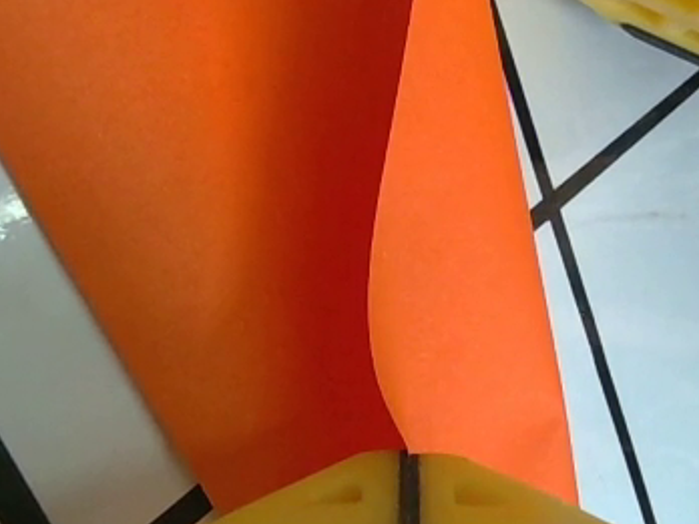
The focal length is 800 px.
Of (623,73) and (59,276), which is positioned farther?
(623,73)

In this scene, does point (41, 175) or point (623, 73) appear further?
point (623, 73)

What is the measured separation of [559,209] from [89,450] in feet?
0.31

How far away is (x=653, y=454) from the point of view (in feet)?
0.56

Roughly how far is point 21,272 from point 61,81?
0.02 meters

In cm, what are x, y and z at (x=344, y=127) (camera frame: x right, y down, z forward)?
(-0.1, -1.9, 10.9)

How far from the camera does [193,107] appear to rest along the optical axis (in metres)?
0.10

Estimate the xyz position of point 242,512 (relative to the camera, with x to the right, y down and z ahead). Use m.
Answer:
(-0.010, 0.024, 0.079)

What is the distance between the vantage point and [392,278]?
0.373ft

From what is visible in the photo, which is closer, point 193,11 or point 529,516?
point 529,516

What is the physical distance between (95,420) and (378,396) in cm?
3.9

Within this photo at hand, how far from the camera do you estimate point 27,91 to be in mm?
84

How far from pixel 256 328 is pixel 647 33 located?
0.09 meters

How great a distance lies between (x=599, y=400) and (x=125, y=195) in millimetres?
106

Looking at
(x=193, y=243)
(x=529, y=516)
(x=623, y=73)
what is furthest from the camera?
(x=623, y=73)

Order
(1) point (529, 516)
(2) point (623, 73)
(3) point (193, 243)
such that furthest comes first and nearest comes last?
(2) point (623, 73)
(3) point (193, 243)
(1) point (529, 516)

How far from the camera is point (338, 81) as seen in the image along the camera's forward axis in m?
0.11

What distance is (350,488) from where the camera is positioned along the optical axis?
8.4cm

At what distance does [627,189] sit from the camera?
164 mm

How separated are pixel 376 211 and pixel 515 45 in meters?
0.05

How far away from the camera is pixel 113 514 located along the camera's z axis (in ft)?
0.30

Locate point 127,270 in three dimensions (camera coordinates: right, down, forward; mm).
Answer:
(-25, 1, 92)

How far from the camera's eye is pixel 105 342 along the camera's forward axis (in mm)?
92
